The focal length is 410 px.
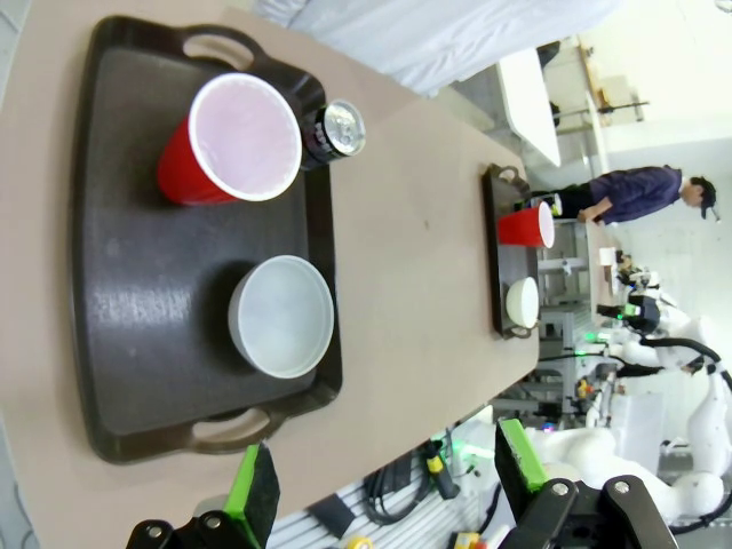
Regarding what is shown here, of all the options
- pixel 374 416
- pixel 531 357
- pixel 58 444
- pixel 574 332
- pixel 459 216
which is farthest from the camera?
pixel 574 332

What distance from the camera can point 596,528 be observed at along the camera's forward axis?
8.0 centimetres

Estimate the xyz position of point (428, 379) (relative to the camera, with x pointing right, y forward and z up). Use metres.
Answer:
(0.123, 0.699, -0.166)

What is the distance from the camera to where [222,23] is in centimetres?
39.1

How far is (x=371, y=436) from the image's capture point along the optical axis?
576 millimetres

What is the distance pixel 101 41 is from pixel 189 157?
0.569 ft

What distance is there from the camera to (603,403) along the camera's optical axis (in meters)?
2.709

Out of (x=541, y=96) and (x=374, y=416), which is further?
(x=541, y=96)

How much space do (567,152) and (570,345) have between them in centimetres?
268.3

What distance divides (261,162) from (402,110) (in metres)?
0.416

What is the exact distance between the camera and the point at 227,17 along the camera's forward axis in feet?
1.300

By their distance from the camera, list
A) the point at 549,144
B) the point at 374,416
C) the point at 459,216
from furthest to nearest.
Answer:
1. the point at 549,144
2. the point at 459,216
3. the point at 374,416

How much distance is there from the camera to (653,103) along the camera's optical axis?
11.640ft

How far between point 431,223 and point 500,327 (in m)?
0.365

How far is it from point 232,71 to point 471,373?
0.706 meters

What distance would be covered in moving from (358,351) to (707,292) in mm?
4620

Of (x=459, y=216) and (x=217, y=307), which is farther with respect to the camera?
(x=459, y=216)

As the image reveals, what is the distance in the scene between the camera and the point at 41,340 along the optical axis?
0.848ft

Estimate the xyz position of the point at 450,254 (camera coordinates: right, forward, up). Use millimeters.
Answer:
(177, 775, 55)

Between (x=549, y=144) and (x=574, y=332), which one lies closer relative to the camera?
(x=549, y=144)

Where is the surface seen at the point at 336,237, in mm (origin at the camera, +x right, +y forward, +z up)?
(-27, 539, 60)

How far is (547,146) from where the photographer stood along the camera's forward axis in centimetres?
161.9

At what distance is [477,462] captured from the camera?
1.031m
